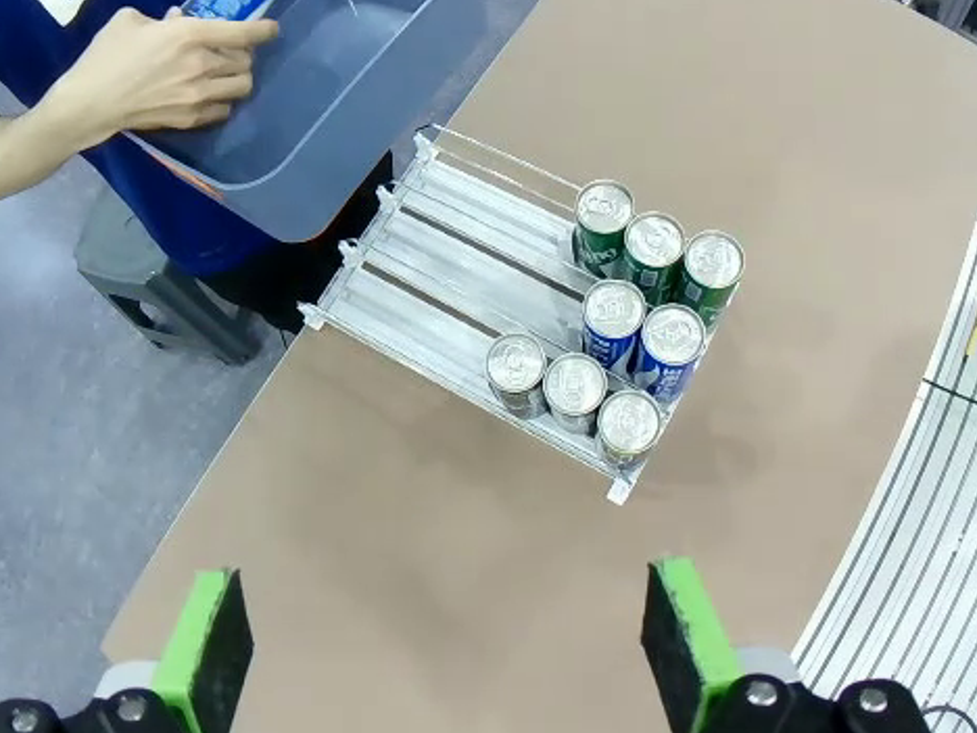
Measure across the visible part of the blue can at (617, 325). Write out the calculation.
Real span ≈ 4.6 cm
Opposite edges: (584, 316), (638, 332)
Apparent span = sqrt((638 - 584)^2 + (332 - 316)^2) = 56 px
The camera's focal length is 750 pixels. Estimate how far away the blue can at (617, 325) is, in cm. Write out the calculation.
Distance = focal length * real span / apparent span = 750 * 4.6 / 56 = 61.6 cm
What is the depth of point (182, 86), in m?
0.509
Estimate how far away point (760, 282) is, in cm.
72.7
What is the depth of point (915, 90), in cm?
76.0
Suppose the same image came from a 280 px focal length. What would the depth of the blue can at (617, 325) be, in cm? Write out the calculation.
Distance = focal length * real span / apparent span = 280 * 4.6 / 56 = 23.0 cm
